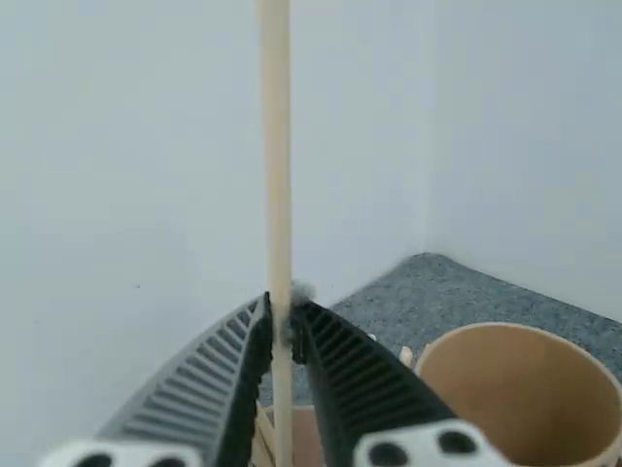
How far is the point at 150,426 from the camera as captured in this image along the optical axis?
8.1cm

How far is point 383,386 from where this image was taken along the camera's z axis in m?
0.093

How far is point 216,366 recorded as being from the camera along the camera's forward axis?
0.316 ft

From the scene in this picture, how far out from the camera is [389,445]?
0.074 metres

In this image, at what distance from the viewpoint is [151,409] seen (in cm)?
8.6

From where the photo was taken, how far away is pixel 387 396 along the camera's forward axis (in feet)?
0.294

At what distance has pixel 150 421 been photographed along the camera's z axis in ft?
0.271

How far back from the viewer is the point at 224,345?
0.339 feet

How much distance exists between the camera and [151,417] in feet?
0.274
